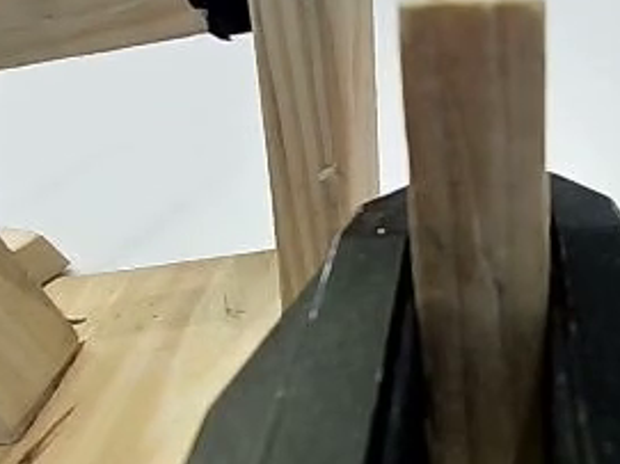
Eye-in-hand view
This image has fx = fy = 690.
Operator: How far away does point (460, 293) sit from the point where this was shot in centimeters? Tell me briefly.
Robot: 7 cm.
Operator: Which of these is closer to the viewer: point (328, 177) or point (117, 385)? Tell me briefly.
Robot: The closer one is point (328, 177).
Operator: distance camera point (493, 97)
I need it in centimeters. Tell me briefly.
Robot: Around 6 cm.
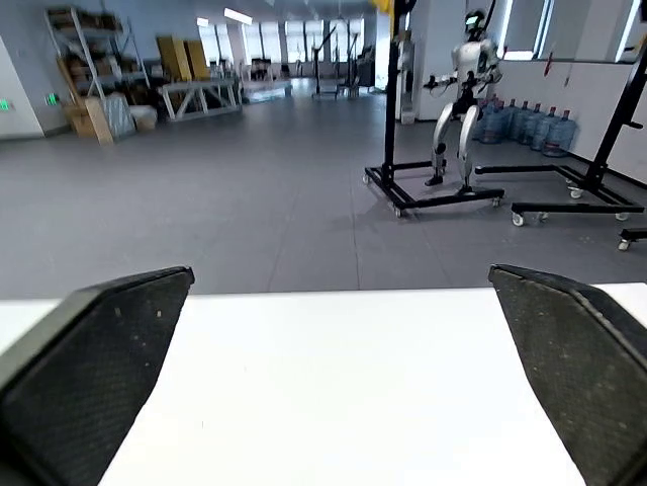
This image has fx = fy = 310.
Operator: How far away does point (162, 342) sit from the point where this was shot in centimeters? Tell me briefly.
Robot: 9 cm.
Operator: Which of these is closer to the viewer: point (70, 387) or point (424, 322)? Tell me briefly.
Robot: The closer one is point (70, 387).
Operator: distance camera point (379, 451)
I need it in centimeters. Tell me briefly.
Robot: Around 27 cm.
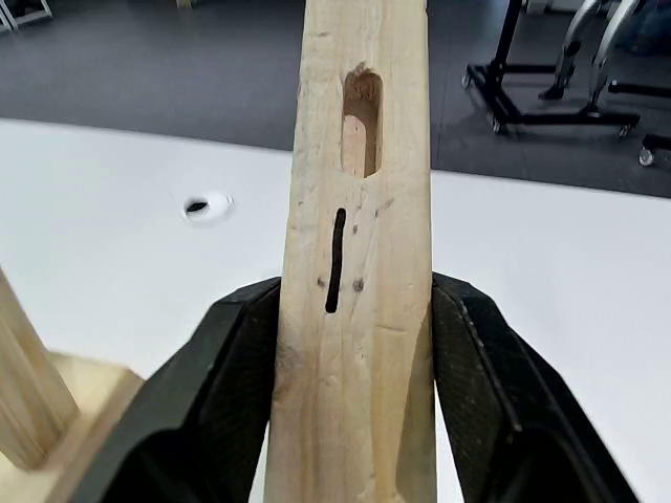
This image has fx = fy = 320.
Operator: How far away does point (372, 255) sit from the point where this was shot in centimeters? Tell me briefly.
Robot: 9 cm.
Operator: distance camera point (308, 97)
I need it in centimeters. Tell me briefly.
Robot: Around 10 cm.
